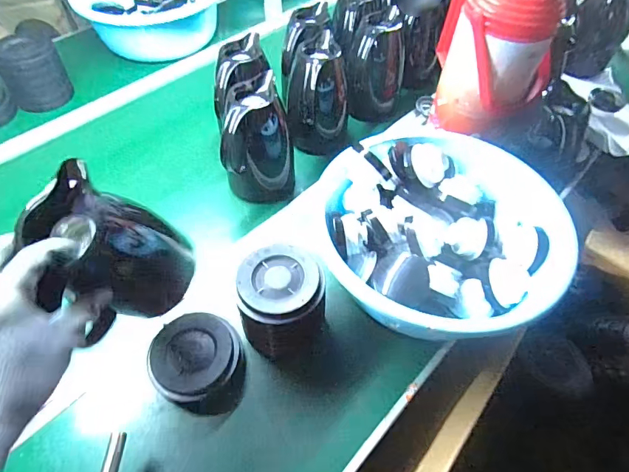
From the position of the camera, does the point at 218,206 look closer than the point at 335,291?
No

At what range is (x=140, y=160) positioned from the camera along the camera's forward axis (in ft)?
2.794

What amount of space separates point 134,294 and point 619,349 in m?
0.784

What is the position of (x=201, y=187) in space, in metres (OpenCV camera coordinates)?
(-0.221, -0.096, 0.820)

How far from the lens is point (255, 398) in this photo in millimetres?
575

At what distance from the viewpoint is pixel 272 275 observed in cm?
55.5

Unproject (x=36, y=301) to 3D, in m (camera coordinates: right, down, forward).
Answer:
(-0.221, 0.052, 0.332)

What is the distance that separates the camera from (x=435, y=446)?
0.592 m

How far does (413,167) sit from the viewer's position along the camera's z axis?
0.640 m

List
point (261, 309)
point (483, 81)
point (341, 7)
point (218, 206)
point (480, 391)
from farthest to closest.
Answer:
point (341, 7)
point (218, 206)
point (483, 81)
point (480, 391)
point (261, 309)

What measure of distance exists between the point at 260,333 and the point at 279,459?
0.167 metres

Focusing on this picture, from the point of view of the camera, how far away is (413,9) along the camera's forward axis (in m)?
0.927

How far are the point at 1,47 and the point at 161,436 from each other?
91.6 centimetres

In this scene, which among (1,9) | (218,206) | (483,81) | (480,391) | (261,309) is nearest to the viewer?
(261,309)

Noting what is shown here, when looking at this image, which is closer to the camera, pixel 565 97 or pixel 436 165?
pixel 436 165

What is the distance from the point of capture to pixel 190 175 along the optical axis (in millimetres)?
841

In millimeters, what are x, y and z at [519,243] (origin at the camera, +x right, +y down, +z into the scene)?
(334, 12, 674)

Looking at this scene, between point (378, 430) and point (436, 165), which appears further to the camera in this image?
point (436, 165)

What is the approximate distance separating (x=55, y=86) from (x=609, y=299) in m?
1.260

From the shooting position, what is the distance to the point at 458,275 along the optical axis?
24.64 inches

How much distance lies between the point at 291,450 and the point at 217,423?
10.6cm

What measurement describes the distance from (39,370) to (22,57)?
0.918 metres

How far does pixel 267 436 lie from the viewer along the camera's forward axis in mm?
551
